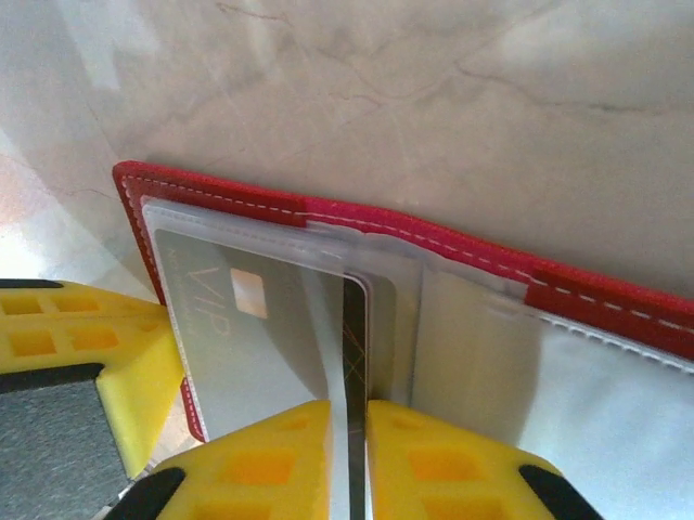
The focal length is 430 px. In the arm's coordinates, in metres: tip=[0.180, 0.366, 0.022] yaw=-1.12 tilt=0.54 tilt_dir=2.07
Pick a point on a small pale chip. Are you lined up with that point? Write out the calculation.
Small pale chip: pixel (251, 294)
Spot straight below the gripper: (354, 413)
Offset right in the image ≈ -0.026 m
Offset up in the image ≈ 0.025 m
Image right, in the arm's axes = (cos(yaw), sin(yaw)) = (cos(-1.12), sin(-1.12)) = (0.436, -0.900)
Image up, in the arm's axes = (-sin(yaw), cos(yaw)) = (0.900, 0.436)
Move = offset right * image right + offset up * image up = -0.026 * (0.436, -0.900) + 0.025 * (0.900, 0.436) = (0.011, 0.034) m
New position = tip + move = (0.180, 0.366) + (0.011, 0.034) = (0.191, 0.400) m
Length of the move = sqrt(0.011^2 + 0.034^2) = 0.036 m
Lined up (within 0.02 m)? 0.036 >= 0.02, so no
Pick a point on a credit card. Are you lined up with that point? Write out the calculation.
Credit card: pixel (261, 337)
Spot straight below the gripper: (354, 413)
Offset right in the image ≈ -0.024 m
Offset up in the image ≈ 0.013 m
Image right, in the arm's axes = (cos(yaw), sin(yaw)) = (cos(-1.12), sin(-1.12)) = (0.436, -0.900)
Image up, in the arm's axes = (-sin(yaw), cos(yaw)) = (0.900, 0.436)
Move = offset right * image right + offset up * image up = -0.024 * (0.436, -0.900) + 0.013 * (0.900, 0.436) = (0.001, 0.027) m
New position = tip + move = (0.180, 0.366) + (0.001, 0.027) = (0.181, 0.393) m
Length of the move = sqrt(0.001^2 + 0.027^2) = 0.027 m
Lined up (within 0.02 m)? 0.027 >= 0.02, so no
